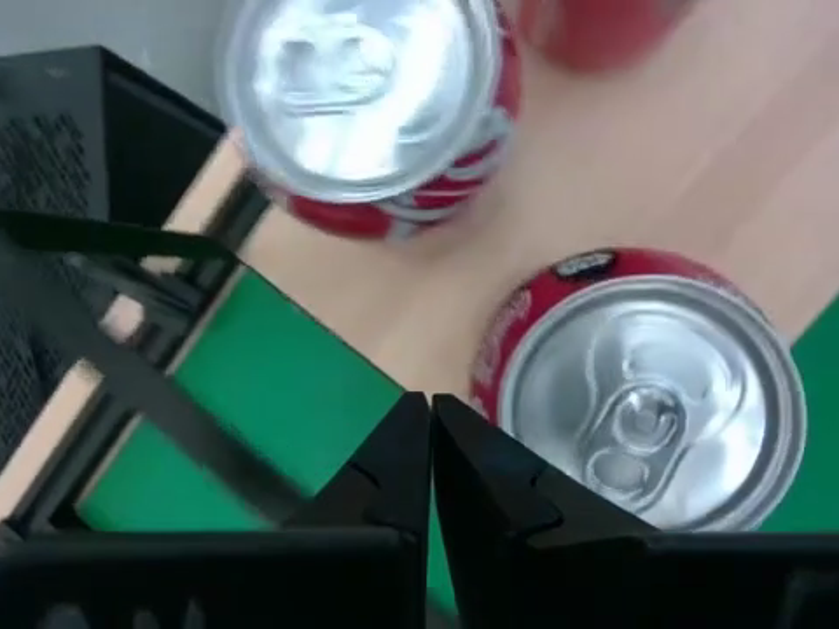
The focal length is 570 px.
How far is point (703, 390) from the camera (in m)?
0.106
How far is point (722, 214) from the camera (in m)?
0.210
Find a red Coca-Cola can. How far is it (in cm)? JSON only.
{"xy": [373, 86], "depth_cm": 10.6}
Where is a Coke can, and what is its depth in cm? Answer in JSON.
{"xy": [637, 378], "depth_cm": 10.7}
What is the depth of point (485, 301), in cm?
22.5
